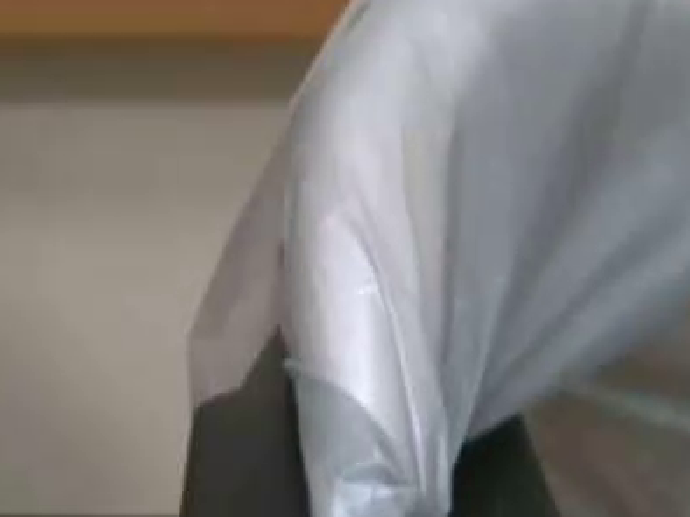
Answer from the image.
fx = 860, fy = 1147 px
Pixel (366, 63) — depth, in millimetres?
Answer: I'd say 121 mm.
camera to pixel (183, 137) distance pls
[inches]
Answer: Roughly 11.4 in.
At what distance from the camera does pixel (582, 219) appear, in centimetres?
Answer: Approximately 12.4 cm.
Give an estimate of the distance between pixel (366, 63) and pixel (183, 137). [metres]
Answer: The distance is about 0.177 m.
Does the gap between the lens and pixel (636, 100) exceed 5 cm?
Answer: yes
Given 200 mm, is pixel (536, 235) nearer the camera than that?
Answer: yes
